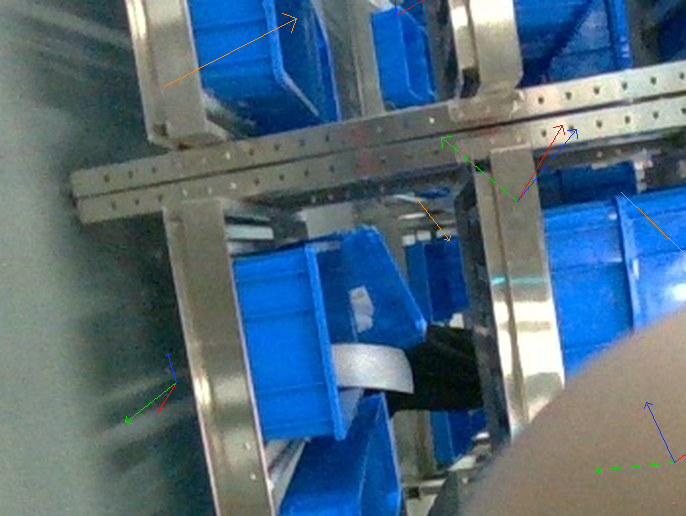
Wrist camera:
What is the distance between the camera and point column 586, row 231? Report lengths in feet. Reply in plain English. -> That's 4.3 feet.
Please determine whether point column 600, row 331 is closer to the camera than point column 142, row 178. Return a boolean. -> true
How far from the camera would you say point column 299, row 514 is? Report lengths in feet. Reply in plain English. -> Depth: 5.0 feet.
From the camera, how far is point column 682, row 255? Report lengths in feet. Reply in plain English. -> The camera is 4.2 feet from point column 682, row 255.
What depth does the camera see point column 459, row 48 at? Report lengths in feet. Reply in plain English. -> 4.3 feet or so.
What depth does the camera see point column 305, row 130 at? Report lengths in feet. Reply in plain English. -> Point column 305, row 130 sits about 5.0 feet away.
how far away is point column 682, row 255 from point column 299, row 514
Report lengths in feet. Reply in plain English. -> Roughly 2.8 feet.
